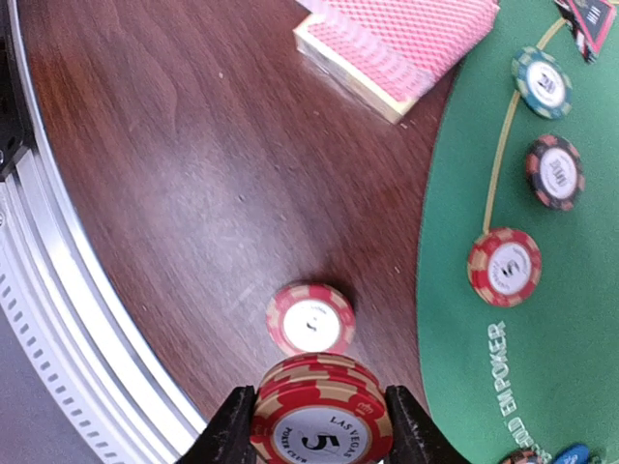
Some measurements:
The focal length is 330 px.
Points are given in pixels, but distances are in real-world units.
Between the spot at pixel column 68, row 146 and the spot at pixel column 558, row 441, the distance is 16.2 in.
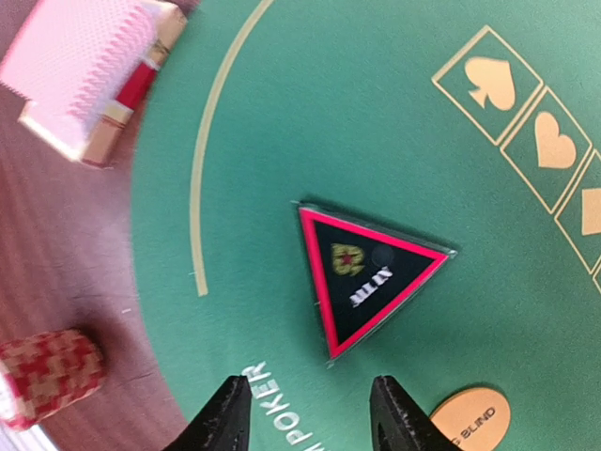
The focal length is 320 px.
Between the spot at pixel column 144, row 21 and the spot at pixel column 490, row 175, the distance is 6.8 in.
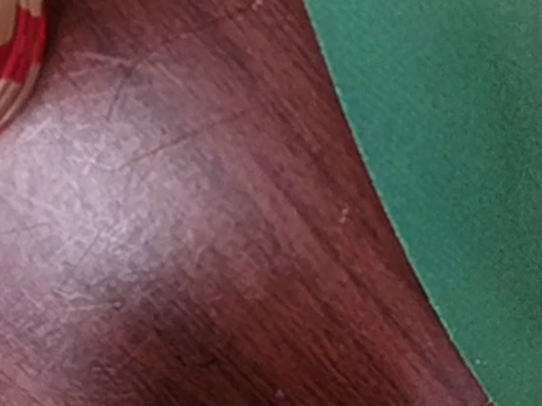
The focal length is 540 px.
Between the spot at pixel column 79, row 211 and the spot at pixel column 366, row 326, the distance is 2.1 in.
